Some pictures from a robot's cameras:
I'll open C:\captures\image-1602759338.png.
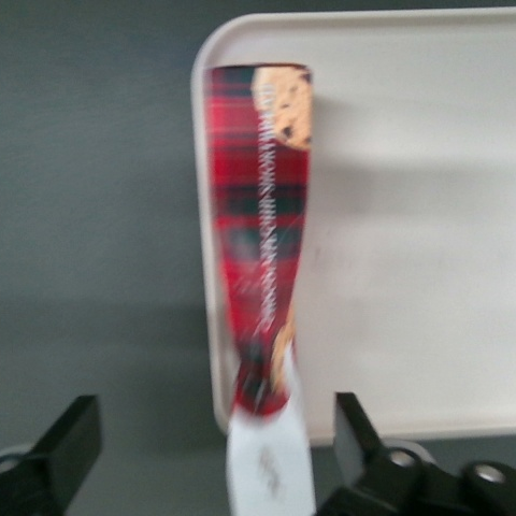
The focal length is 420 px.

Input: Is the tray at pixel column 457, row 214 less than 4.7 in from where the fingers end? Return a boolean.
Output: False
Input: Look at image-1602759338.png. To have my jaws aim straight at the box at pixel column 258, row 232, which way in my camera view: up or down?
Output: up
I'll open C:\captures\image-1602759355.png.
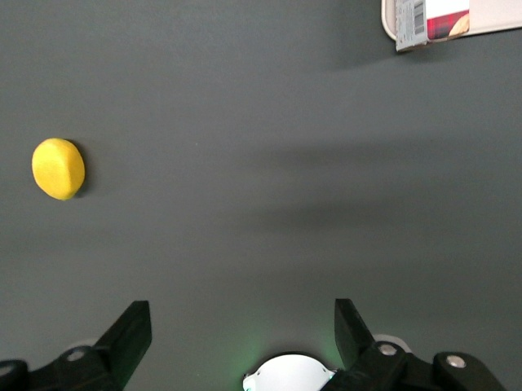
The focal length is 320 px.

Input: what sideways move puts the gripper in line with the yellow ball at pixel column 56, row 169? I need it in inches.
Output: 10.2 to the left
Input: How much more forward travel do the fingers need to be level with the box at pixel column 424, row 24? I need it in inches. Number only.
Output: 7.3
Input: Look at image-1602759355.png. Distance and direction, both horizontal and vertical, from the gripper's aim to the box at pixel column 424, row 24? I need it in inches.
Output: 6.8 to the right and 7.8 up
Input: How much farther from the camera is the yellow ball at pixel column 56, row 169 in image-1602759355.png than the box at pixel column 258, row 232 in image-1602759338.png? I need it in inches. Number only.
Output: 9.8
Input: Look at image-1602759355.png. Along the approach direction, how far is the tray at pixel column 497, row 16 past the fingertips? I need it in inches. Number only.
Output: 9.7
